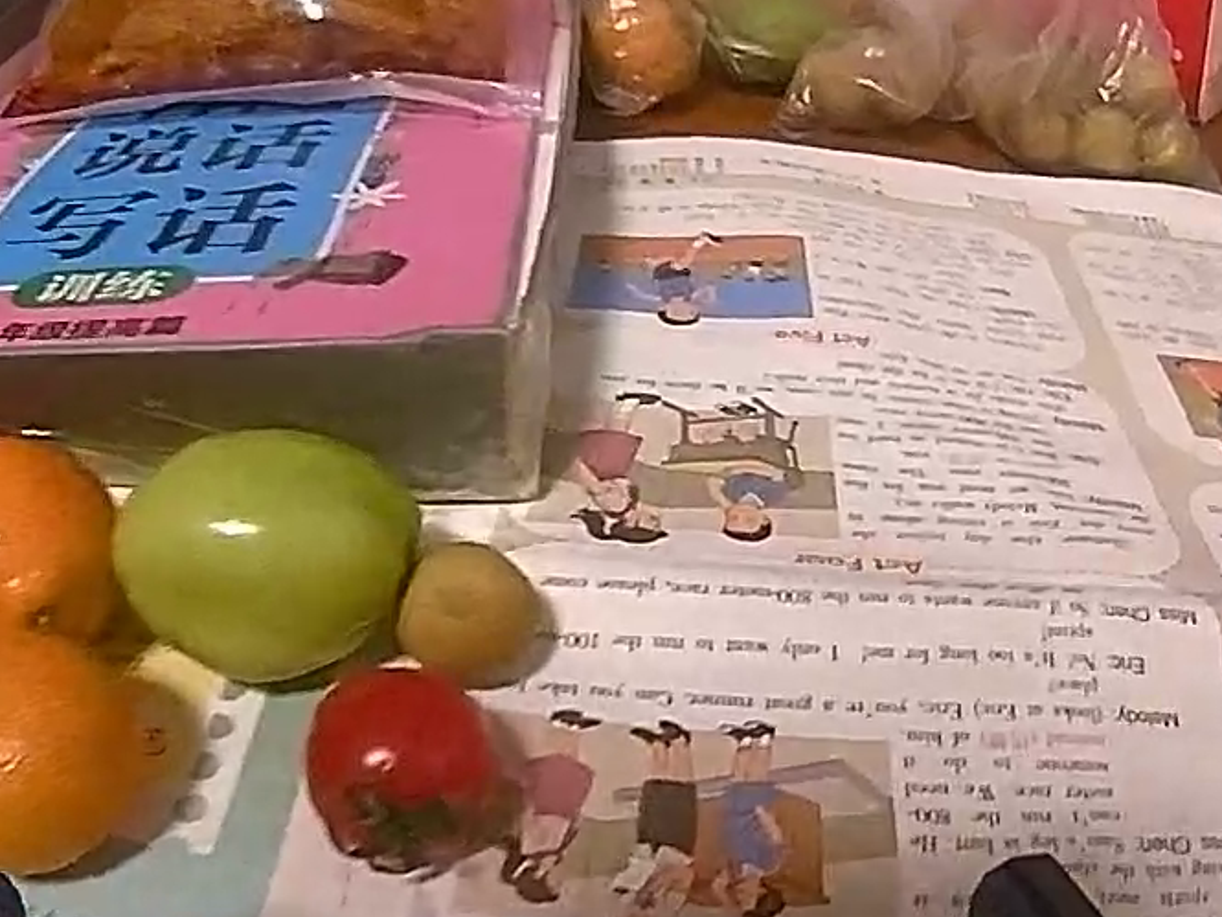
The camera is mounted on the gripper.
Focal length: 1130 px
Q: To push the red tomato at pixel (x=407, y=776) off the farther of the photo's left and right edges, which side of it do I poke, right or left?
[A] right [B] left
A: B
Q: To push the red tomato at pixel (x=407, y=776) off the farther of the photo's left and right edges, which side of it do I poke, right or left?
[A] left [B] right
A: A
